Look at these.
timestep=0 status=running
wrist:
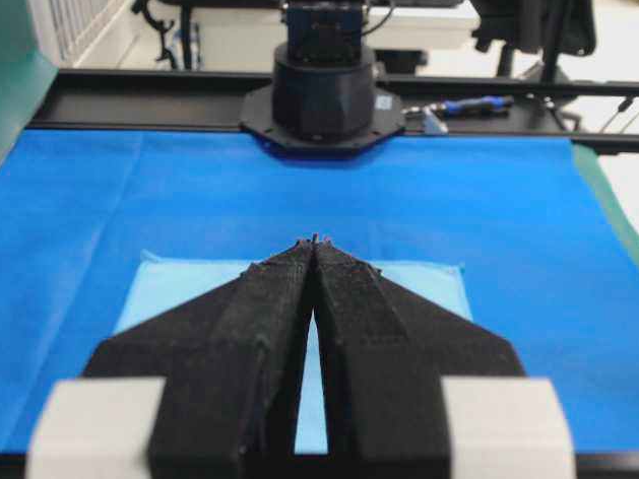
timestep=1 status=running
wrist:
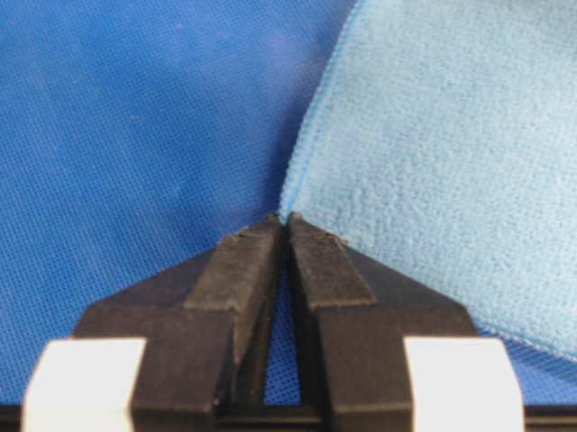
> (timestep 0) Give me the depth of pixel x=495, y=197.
About 68.9 centimetres
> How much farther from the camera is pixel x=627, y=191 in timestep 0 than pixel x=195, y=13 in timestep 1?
56.3 centimetres
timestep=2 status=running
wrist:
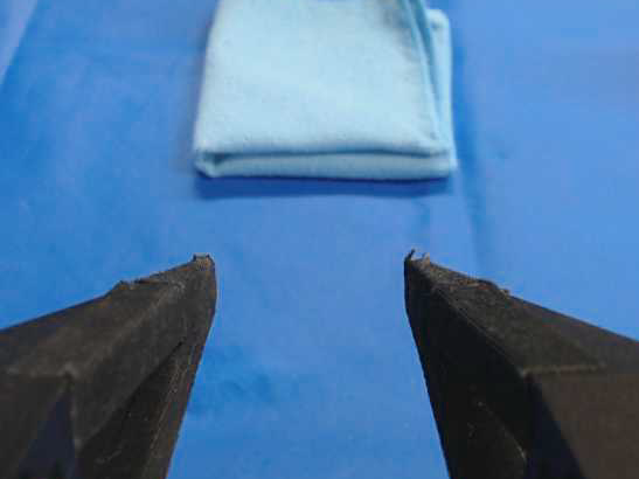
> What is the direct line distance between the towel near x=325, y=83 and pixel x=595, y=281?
About 19.2 centimetres
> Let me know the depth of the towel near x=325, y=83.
About 44.5 centimetres
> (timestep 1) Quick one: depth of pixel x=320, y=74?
About 17.2 centimetres
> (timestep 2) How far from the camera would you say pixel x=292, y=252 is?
About 37.5 centimetres
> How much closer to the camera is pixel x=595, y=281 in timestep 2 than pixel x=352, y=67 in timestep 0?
34.2 centimetres
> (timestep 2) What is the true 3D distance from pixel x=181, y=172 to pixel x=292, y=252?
About 8.4 centimetres
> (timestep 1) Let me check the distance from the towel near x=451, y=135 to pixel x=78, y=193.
About 10.5 centimetres
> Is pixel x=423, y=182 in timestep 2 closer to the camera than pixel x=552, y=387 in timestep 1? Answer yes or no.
No
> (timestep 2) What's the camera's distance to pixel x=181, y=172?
About 41.0 centimetres
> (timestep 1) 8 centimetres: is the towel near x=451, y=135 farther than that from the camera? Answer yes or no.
Yes
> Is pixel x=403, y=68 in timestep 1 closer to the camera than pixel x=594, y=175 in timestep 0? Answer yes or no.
Yes
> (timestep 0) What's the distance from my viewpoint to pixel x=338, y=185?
About 70.5 centimetres
